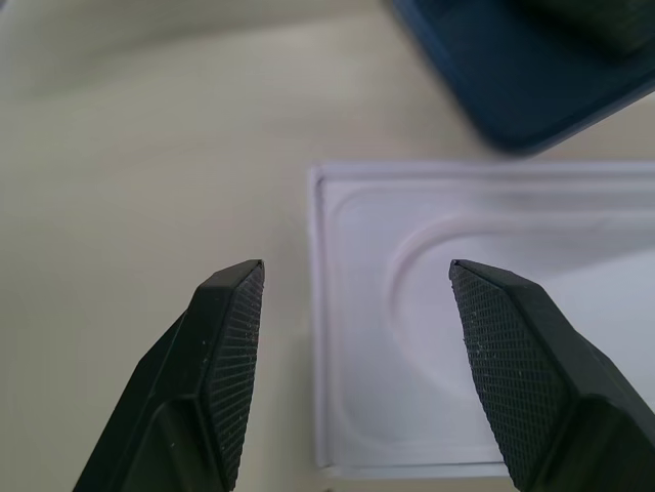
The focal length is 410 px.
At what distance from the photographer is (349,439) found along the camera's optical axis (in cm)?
11.3

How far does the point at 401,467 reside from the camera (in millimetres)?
109

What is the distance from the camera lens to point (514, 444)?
0.231ft

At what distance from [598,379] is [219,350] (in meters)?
0.057

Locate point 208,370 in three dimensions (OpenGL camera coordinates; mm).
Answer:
(-17, -19, -61)

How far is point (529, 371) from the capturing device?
65 mm

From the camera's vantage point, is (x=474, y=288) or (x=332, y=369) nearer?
(x=474, y=288)

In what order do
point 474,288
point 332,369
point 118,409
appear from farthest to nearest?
point 332,369 → point 474,288 → point 118,409

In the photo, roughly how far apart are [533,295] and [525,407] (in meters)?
0.019

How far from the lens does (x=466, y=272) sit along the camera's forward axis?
0.093 m

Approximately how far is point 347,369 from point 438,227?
0.206 ft

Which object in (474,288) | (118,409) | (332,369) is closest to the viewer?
(118,409)

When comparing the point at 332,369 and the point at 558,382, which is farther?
the point at 332,369

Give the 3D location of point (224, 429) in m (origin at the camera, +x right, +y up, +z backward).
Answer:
(-0.016, -0.030, -0.065)

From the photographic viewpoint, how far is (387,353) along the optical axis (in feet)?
0.410

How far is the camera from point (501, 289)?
2.95 inches

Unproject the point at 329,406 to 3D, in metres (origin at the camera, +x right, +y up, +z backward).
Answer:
(0.002, -0.046, -0.117)

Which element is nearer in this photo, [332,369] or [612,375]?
[612,375]

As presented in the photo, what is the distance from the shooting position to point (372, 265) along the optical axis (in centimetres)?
14.1

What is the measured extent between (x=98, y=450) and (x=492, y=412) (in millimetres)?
68

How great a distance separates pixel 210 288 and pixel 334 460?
2.64 inches

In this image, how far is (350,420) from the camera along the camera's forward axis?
0.115 metres
